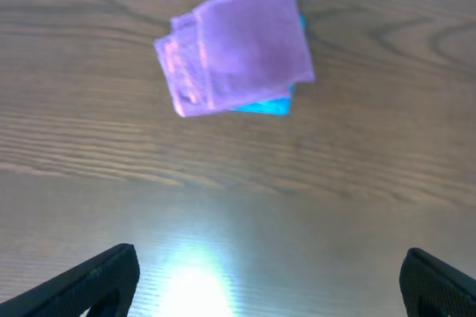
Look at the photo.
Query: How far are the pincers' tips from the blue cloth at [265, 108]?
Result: Distance is 32.2 cm.
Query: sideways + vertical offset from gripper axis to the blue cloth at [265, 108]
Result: The alignment correction needed for the blue cloth at [265, 108] in the end effector's frame is 0.3 cm to the left and 4.0 cm down.
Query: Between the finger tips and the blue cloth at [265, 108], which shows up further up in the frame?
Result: The blue cloth at [265, 108] is further up in the frame.
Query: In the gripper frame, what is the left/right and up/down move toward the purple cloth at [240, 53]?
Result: Roughly 3.1 cm to the left and 3.7 cm up.
